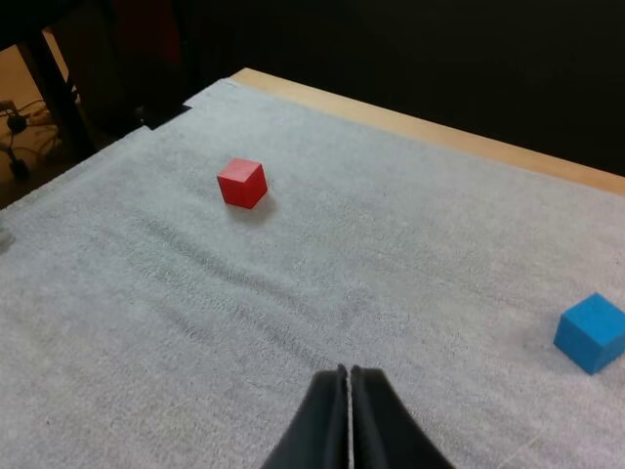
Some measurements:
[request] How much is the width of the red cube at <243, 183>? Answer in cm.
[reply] 6 cm wide.
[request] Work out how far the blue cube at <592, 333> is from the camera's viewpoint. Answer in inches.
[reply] Approximately 18 in.
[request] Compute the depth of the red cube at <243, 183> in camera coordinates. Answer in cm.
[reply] The camera is 66 cm from the red cube at <243, 183>.
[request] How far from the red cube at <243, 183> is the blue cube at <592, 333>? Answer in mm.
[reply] Around 379 mm, point to point.
